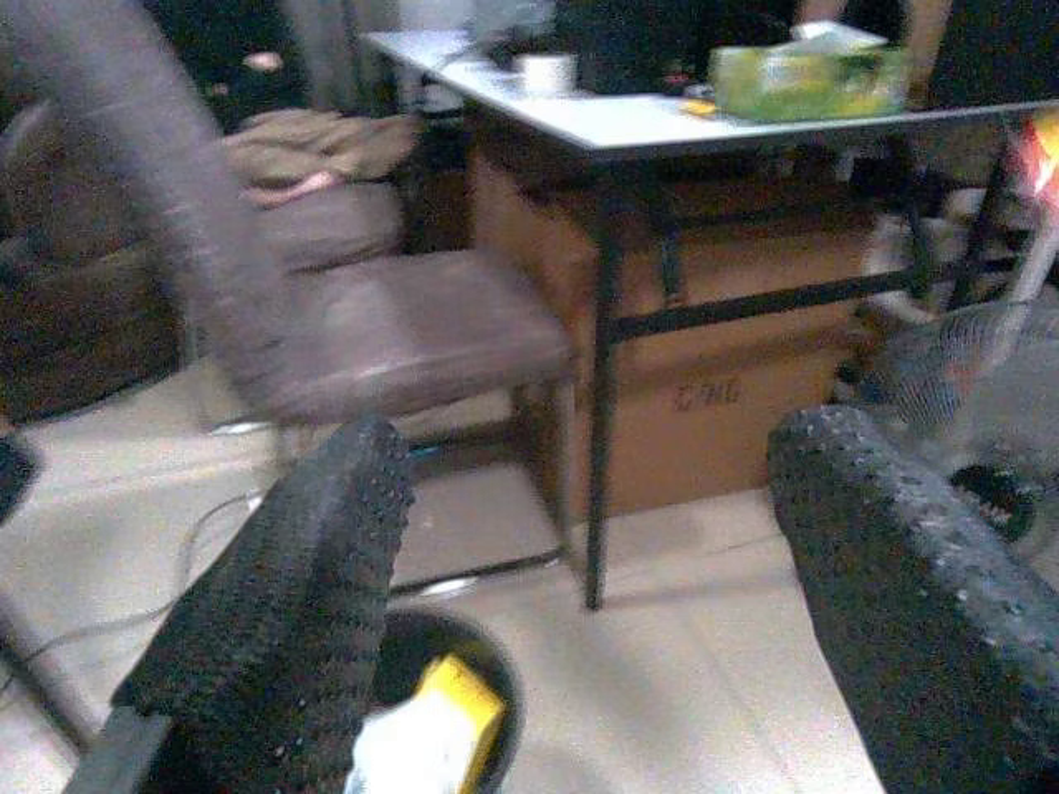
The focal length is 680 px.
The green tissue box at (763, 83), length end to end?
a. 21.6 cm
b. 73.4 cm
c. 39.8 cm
a. 21.6 cm
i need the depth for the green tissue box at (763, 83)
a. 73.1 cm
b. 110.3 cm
a. 73.1 cm
